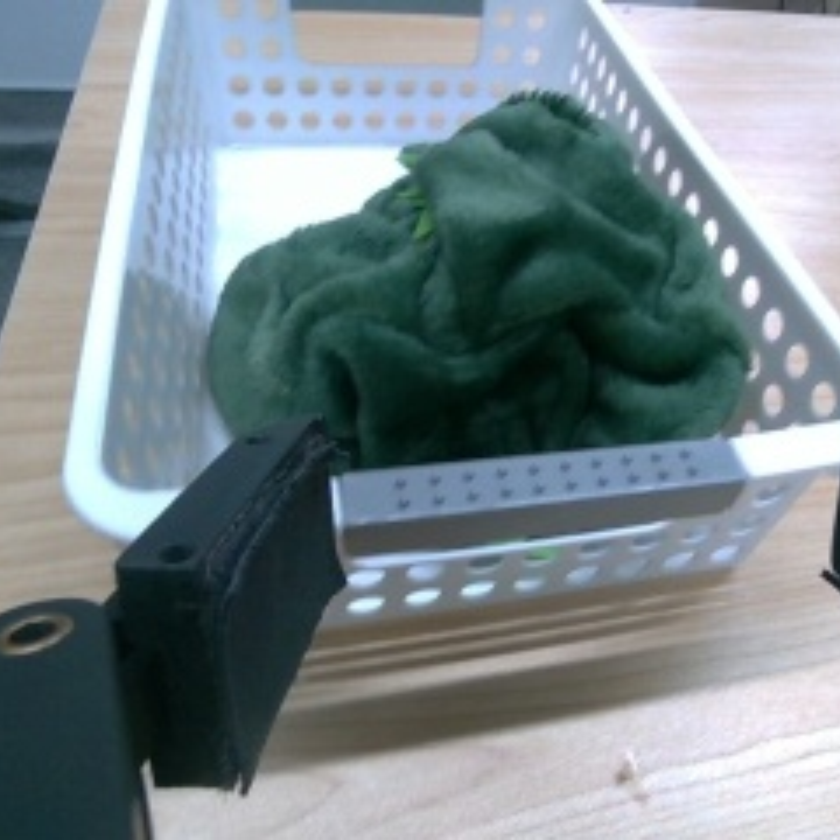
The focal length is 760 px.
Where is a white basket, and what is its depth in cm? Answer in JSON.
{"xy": [264, 134], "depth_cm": 33.4}
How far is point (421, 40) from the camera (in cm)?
44.4
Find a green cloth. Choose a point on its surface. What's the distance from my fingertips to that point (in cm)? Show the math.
Where the fingertips would meet: at (572, 470), depth ≈ 11.4 cm
Green cloth: at (488, 320), depth ≈ 18.6 cm
Ahead = object depth - fingertip depth = 18.6 - 11.4 = 7.2 cm
Right of the fingertips ≈ -1.4 cm
Down from the fingertips ≈ -3.2 cm
Distance = sqrt(ahead^2 + right^2 + down^2) = sqrt(7.2^2 + (-1.4)^2 + (-3.2)^2) = 8.0 cm
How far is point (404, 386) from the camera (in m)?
0.181
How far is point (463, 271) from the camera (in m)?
0.182
